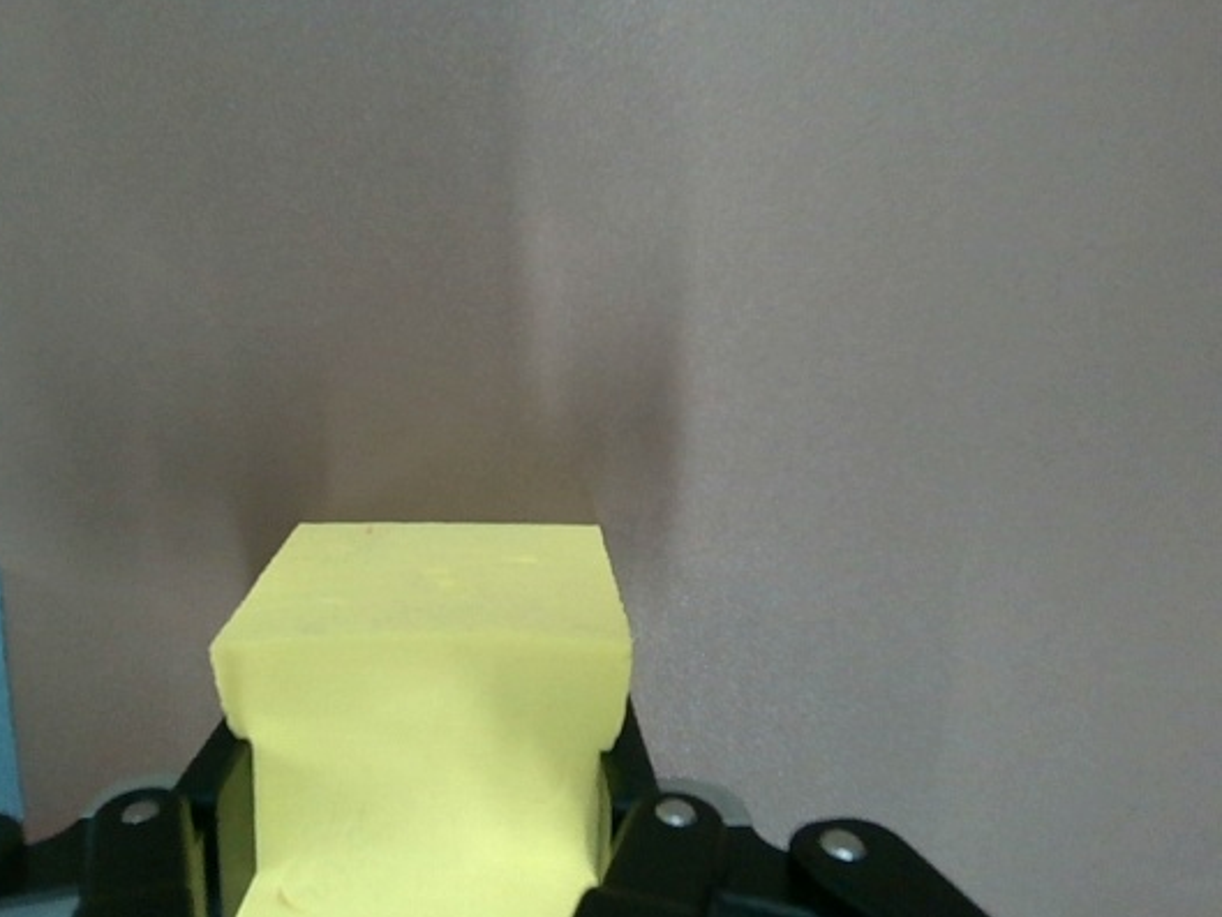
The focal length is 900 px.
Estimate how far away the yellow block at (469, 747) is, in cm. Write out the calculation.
Physical size ≈ 5.1 cm
Opposite edges: (255, 747), (606, 747)
Size in the image = 606 - 255 = 351 px
Depth = focal length * physical size / size in the image = 900 * 5.1 / 351 = 13.1 cm
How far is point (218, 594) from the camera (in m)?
0.188
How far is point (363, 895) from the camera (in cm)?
13.3
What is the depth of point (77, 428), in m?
0.183
